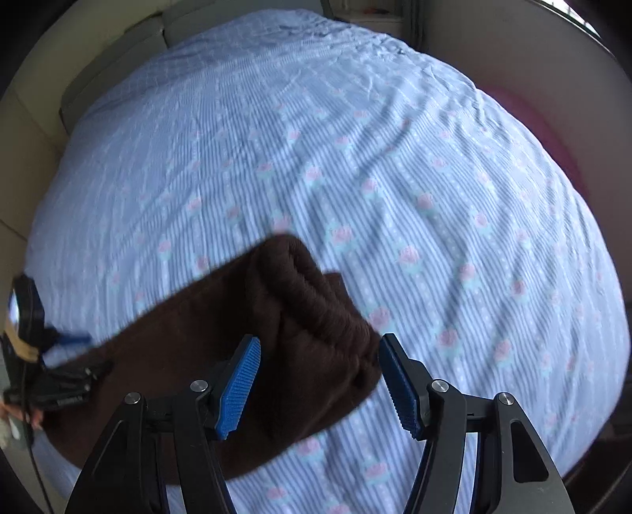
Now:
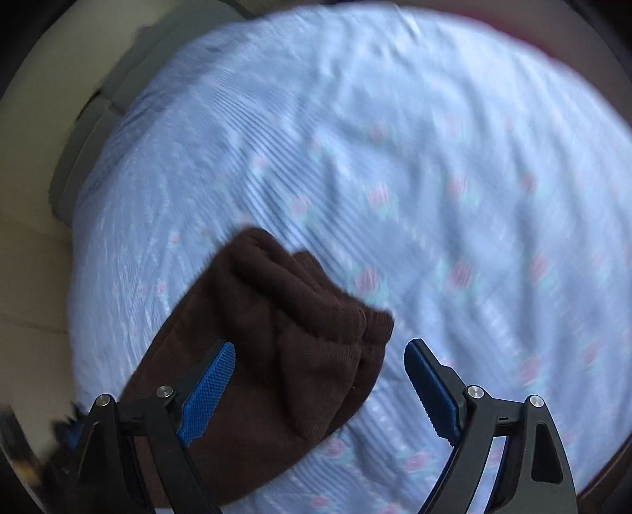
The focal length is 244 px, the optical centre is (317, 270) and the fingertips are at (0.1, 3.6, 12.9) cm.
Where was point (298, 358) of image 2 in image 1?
[306, 362]
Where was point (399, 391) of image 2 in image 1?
[379, 411]
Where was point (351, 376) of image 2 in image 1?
[346, 385]
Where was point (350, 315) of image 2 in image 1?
[358, 331]
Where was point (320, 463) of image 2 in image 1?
[291, 458]
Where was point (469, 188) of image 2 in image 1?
[475, 277]
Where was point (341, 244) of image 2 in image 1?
[368, 282]
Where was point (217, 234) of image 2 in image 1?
[247, 220]
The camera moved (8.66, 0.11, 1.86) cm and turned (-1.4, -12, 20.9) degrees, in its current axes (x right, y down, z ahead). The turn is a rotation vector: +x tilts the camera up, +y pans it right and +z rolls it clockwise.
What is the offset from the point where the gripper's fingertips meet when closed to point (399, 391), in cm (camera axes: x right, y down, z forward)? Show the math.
In image 1: (379, 411)
Lens distortion: too large to triangulate
Estimated depth ~ 17.9 cm
Right of the camera ~ 6.9 cm
Down from the camera ~ 10.1 cm
From the fingertips = (right, down, depth) - fingertips = (6.9, 10.1, 17.9) - (0.1, 3.6, 12.9) = (6.8, 6.5, 5.0) cm
Between the fingers? no
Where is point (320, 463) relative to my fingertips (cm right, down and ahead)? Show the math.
In image 1: (291, 458)
Lens distortion: too large to triangulate
Estimated depth ~ 18.2 cm
Right of the camera ~ 0.2 cm
Down from the camera ~ 18.6 cm
From the fingertips = (right, down, depth) - fingertips = (0.2, 18.6, 18.2) - (0.1, 3.6, 12.9) = (0.1, 15.0, 5.3) cm
Between the fingers? no
